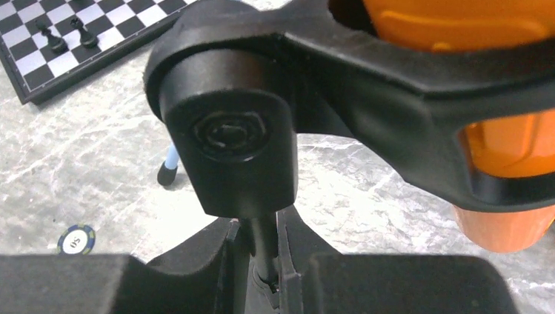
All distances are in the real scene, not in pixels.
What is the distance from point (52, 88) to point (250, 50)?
0.481 m

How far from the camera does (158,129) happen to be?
1.332ft

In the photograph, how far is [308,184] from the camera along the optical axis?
35.6cm

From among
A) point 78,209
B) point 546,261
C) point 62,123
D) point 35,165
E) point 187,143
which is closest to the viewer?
point 187,143

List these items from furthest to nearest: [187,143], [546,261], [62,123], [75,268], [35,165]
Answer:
[62,123] > [35,165] > [546,261] > [187,143] > [75,268]

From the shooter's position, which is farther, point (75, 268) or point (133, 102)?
point (133, 102)

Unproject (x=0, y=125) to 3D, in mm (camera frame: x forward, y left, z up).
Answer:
(427, 374, 43)

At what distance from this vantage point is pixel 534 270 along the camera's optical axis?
300 mm

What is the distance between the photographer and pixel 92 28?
0.474 meters

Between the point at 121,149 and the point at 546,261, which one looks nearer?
the point at 546,261

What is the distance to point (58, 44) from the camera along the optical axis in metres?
0.451

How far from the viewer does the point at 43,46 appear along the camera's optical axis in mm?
465

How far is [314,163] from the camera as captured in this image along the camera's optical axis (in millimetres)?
369

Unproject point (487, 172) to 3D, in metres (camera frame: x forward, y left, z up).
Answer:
(0.064, -0.042, -0.003)

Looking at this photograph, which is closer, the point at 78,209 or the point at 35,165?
the point at 78,209

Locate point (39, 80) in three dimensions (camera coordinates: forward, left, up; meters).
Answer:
(0.433, 0.324, 0.105)

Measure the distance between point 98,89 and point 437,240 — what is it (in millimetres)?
463

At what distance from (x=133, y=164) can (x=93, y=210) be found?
6.7 cm

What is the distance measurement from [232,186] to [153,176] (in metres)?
0.330

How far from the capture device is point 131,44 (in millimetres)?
459

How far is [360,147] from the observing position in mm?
373

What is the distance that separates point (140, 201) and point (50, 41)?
0.284m

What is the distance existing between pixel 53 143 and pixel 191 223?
222 millimetres
